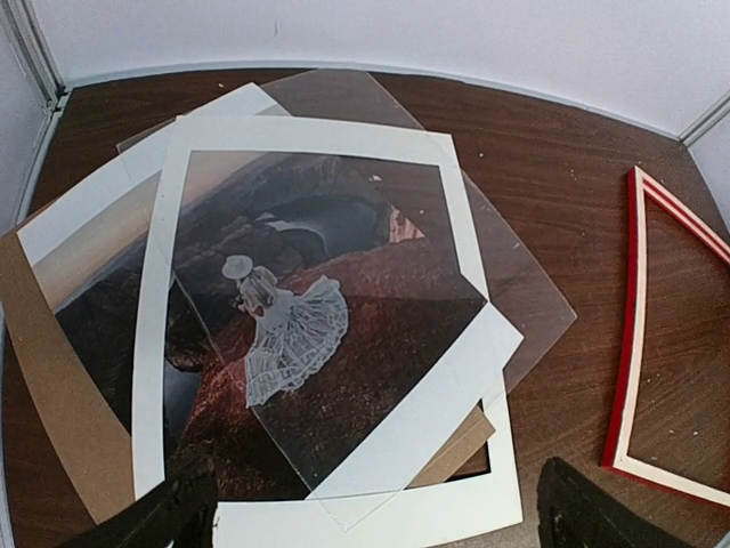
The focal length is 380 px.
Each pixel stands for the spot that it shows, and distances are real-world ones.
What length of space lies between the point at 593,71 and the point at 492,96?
210 mm

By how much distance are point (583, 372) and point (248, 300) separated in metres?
0.322

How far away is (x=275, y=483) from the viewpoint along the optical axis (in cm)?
24.4

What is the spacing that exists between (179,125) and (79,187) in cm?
12.1

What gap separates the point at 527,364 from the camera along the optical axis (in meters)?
0.327

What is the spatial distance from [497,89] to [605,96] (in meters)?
0.246

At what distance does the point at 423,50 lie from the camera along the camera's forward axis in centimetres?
44.2

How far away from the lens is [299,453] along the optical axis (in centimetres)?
25.7

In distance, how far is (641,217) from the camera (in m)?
0.444

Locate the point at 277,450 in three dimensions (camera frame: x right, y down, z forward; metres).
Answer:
(-0.070, 0.119, 0.254)

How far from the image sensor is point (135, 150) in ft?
1.031

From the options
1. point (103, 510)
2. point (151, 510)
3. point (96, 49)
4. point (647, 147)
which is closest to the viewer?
point (151, 510)

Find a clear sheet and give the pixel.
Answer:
(508, 268)

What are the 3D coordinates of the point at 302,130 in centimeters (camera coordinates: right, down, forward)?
(-7.4, -15.7, 36.6)

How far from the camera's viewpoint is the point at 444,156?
39.9 centimetres

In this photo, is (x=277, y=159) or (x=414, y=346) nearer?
(x=414, y=346)

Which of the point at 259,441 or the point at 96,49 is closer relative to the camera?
the point at 259,441

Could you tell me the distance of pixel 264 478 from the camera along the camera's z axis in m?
0.244

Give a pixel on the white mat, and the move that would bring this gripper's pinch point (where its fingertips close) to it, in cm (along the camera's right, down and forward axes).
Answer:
[154, 343], offset (-17.0, -0.8, 16.7)
